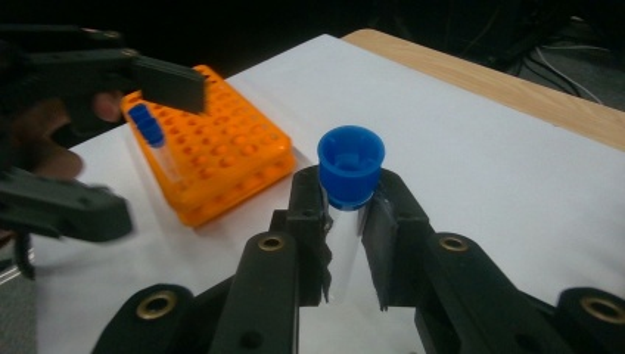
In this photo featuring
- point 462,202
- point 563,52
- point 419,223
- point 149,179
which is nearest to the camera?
point 419,223

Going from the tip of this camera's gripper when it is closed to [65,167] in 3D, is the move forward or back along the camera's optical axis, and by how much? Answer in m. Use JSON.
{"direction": "forward", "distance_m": 0.079}

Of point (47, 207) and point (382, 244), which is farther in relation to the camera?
point (47, 207)

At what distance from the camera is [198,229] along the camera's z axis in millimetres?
309

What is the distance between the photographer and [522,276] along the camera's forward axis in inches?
9.18

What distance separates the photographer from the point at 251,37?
1.11m

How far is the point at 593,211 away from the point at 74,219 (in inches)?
13.68

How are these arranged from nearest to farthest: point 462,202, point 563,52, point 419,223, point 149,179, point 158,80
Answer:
point 419,223, point 158,80, point 462,202, point 149,179, point 563,52

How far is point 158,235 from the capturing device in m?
0.31

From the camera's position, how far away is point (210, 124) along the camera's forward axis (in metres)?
0.35

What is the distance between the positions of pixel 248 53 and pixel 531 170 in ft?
3.37

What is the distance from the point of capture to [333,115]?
1.334 ft

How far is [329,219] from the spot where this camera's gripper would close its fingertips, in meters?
0.03

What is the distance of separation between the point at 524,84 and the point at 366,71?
0.21 m

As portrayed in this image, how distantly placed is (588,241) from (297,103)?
1.106 feet

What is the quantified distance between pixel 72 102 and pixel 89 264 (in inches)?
7.72

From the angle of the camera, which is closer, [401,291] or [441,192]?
[401,291]

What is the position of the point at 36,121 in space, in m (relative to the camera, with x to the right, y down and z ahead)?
(-0.159, -0.032, 0.183)

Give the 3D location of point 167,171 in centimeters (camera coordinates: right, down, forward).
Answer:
(-12.1, -0.4, 26.8)

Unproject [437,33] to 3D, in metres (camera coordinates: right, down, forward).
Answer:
(0.567, -0.649, 1.443)

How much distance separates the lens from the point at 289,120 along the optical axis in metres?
0.41

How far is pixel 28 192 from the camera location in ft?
0.35

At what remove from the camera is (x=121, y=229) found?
0.12m

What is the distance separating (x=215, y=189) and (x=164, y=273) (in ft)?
0.29

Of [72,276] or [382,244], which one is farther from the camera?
[72,276]

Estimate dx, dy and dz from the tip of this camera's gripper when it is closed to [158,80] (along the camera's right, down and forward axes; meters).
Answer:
(-0.094, -0.060, 0.066)

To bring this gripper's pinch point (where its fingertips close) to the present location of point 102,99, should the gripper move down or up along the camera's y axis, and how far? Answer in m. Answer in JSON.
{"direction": "up", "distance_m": 0.048}
